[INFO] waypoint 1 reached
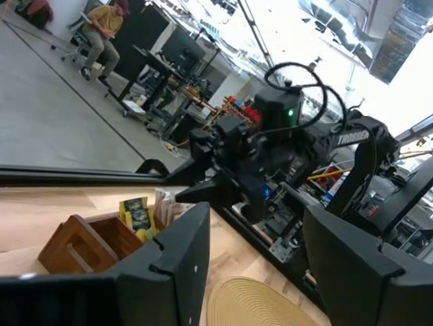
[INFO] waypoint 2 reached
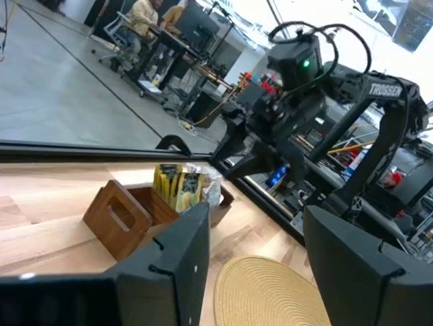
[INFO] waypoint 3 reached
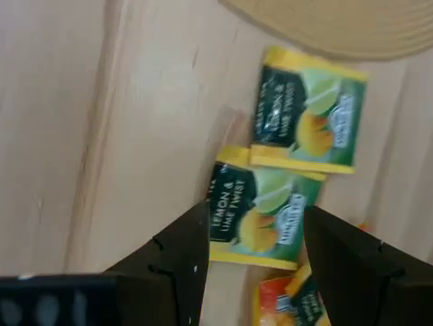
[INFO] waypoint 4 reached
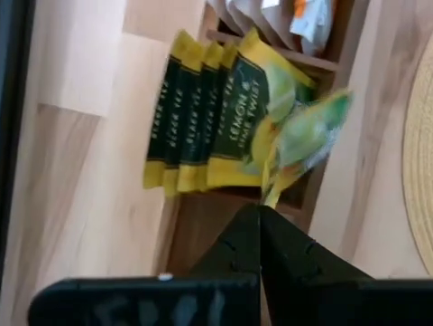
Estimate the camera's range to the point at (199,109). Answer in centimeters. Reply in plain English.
Close to 12.7 centimeters.
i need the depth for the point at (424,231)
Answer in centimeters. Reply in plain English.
I'd estimate 21.0 centimeters.
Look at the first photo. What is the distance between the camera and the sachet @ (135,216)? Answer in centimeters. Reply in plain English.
I'd estimate 41.0 centimeters.
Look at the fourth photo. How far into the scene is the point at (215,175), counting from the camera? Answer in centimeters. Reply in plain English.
Somewhere near 12.7 centimeters.
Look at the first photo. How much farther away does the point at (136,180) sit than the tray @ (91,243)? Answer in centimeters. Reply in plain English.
by 32.6 centimeters
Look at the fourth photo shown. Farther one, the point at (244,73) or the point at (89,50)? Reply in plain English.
The point at (89,50) is the farther one.
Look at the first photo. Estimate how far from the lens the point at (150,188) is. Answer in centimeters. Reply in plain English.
It's roughly 67.2 centimeters from the lens.
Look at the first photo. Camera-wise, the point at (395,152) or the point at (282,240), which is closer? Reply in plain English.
The point at (395,152) is closer.
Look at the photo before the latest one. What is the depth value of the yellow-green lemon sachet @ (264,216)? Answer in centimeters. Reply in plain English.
Looks like 16.9 centimeters.
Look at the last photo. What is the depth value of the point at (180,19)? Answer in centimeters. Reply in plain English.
It's roughly 18.7 centimeters from the lens.
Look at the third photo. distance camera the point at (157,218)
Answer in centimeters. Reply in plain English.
Somewhere near 15.1 centimeters.
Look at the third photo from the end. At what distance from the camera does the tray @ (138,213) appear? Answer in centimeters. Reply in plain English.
That's 33.4 centimeters.
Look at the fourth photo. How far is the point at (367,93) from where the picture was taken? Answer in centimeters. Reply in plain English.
Somewhere near 19.4 centimeters.
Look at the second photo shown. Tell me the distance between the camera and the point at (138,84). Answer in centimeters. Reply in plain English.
The depth is 385.3 centimeters.
